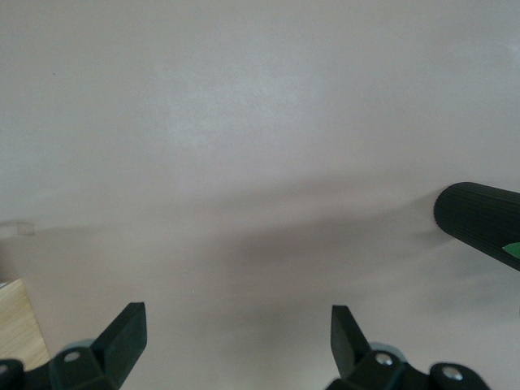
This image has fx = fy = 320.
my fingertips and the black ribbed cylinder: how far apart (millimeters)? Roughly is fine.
403

